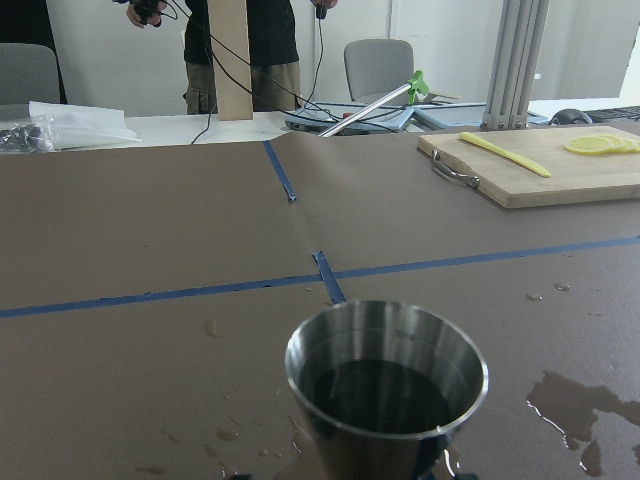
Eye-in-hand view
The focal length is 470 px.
The distance between the lens and the spot at pixel (x=478, y=358) is 16 centimeters.
Between the spot at pixel (x=629, y=453) and the spot at pixel (x=567, y=270), the one lying at greater depth is the spot at pixel (x=567, y=270).
Between the spot at pixel (x=137, y=227) and the spot at pixel (x=397, y=68), the object deeper in the scene is the spot at pixel (x=397, y=68).
The spot at pixel (x=23, y=310) sits 32 centimeters from the camera.
The depth of the spot at pixel (x=599, y=222) is 45 centimeters.
